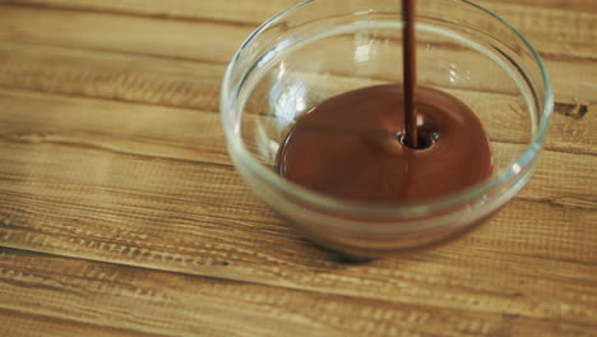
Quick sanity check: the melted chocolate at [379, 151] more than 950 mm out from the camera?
No

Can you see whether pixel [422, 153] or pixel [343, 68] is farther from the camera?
Pixel [343, 68]

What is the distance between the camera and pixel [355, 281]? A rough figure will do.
Approx. 507 mm

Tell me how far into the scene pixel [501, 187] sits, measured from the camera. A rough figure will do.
Approx. 466 mm

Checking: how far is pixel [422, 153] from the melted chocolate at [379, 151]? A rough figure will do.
Approx. 21 mm

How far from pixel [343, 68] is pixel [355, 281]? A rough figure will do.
Approx. 141 mm

